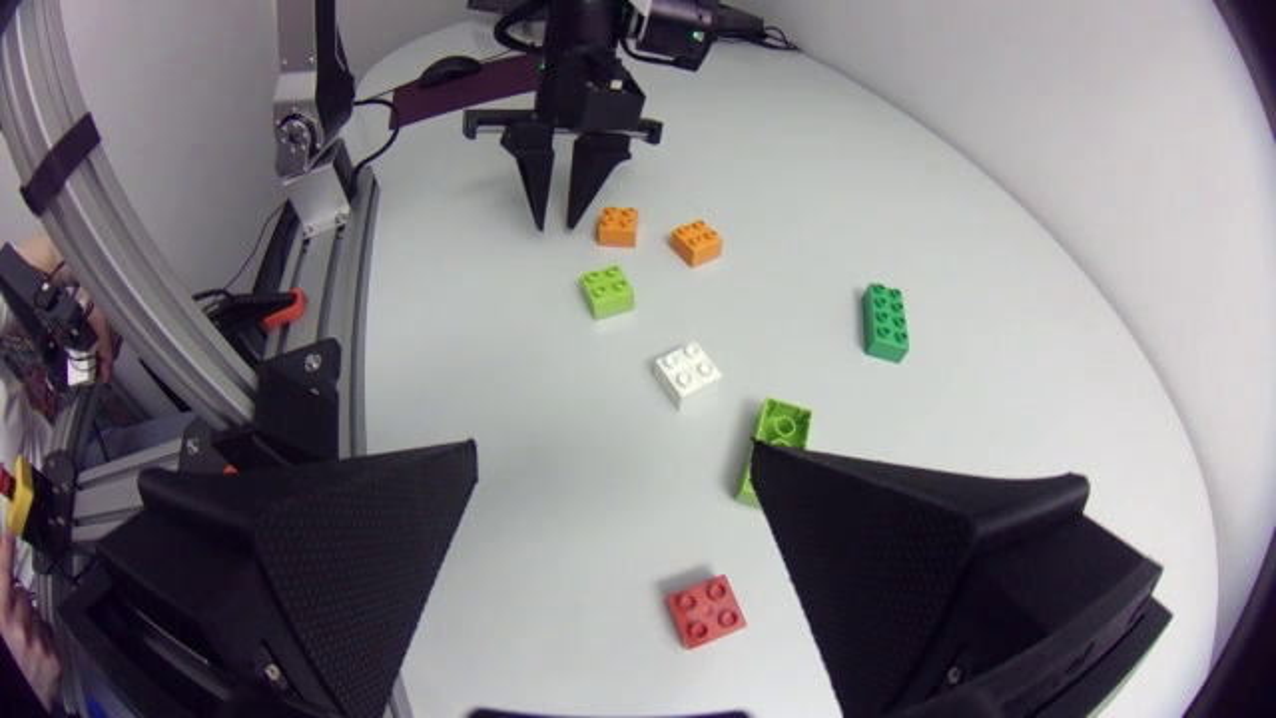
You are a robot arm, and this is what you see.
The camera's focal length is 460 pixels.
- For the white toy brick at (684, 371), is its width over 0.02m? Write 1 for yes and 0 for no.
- 1
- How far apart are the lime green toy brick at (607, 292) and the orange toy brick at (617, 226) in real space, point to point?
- 0.082m
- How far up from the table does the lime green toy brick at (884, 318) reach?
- 0.023m
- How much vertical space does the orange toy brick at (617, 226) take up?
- 0.020m
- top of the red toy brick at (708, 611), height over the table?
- 0.023m
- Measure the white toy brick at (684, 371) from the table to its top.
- 0.022m
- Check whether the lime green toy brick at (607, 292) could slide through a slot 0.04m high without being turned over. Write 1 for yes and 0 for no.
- 1
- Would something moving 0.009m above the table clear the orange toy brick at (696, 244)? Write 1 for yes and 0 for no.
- 0
